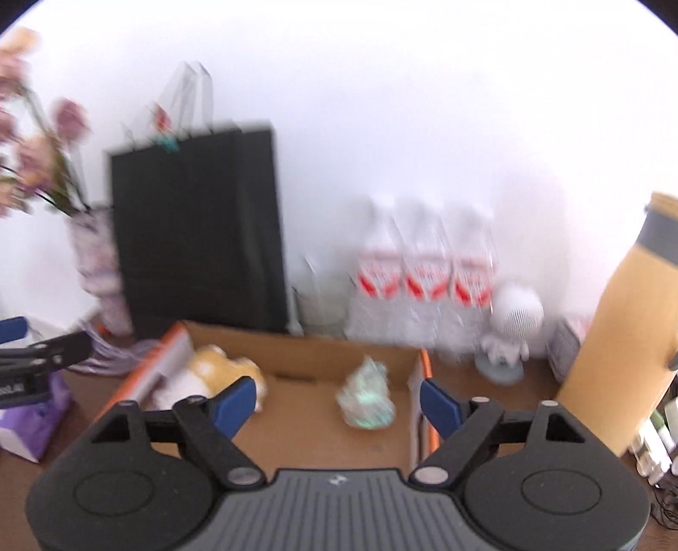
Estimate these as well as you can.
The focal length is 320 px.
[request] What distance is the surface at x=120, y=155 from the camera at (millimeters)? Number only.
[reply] 361
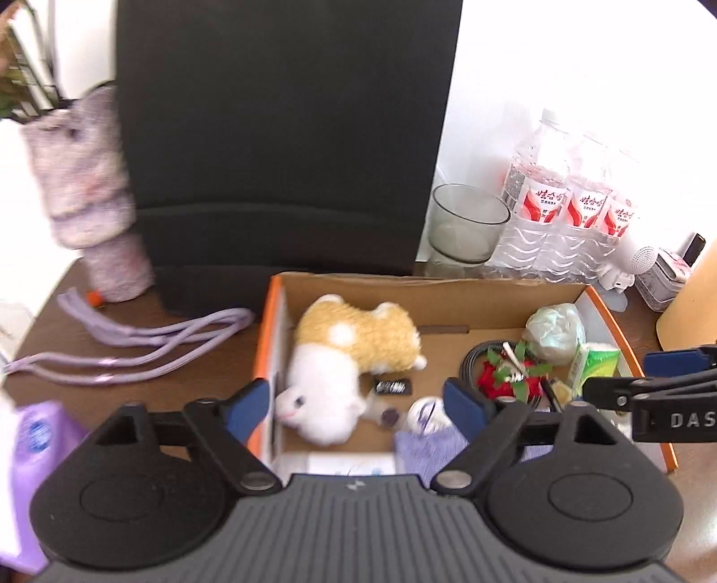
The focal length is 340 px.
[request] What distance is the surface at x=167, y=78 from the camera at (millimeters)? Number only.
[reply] 171
